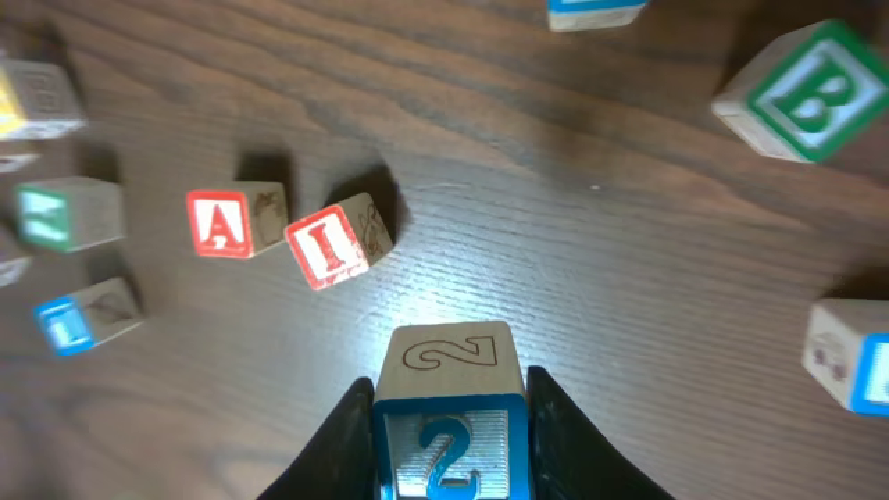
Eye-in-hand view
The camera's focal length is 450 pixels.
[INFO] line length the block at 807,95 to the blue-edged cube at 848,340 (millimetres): 84
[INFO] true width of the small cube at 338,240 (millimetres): 39
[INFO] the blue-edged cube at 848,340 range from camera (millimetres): 150
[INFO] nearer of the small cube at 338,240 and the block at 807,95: block
